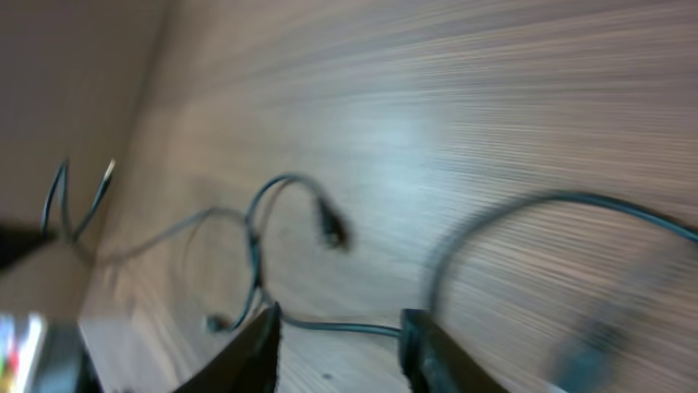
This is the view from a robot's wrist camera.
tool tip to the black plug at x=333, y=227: 21 centimeters
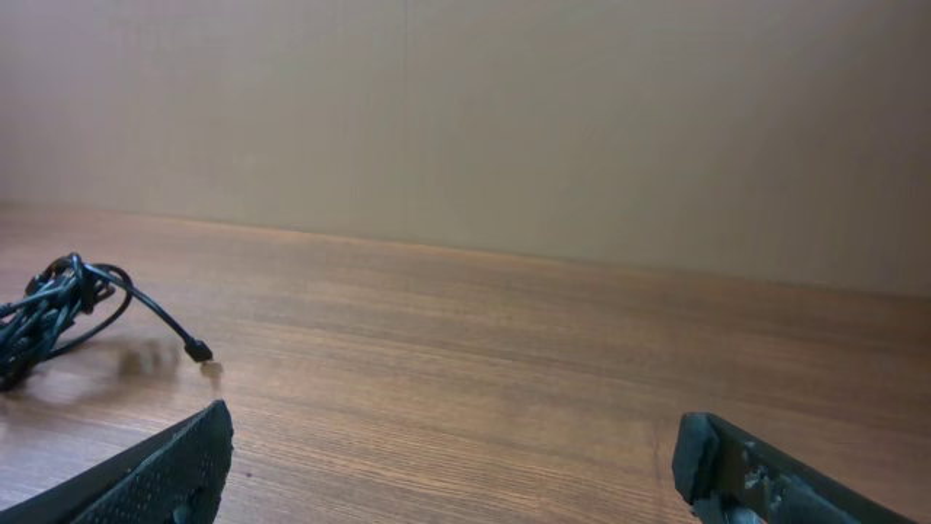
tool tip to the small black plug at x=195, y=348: 39 centimeters
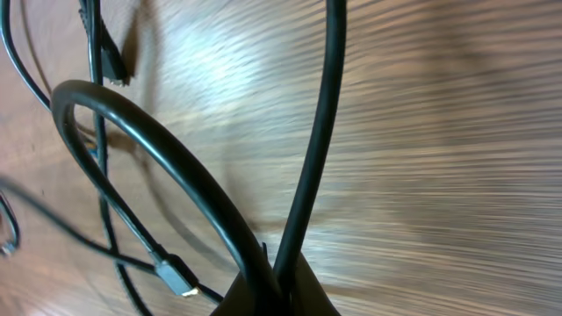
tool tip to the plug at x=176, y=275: 11 centimeters
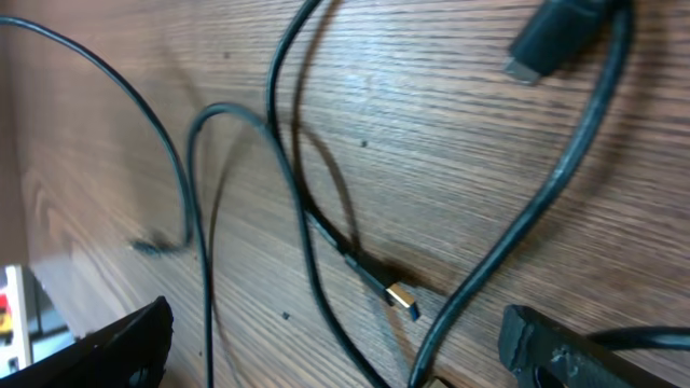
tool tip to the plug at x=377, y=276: 5 centimeters
